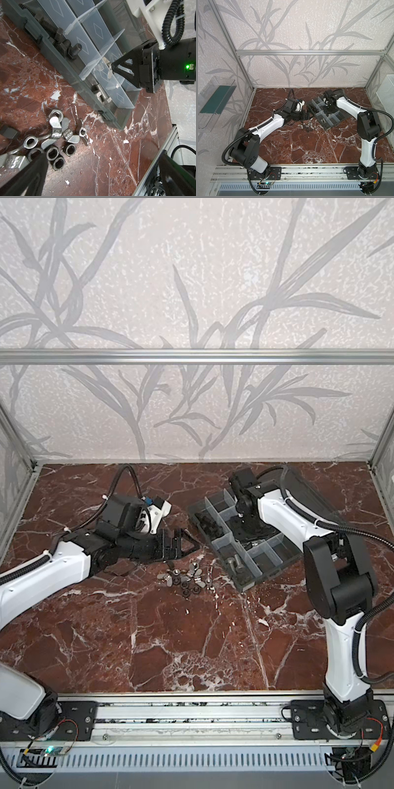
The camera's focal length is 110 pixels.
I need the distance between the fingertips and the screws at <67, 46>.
202 mm
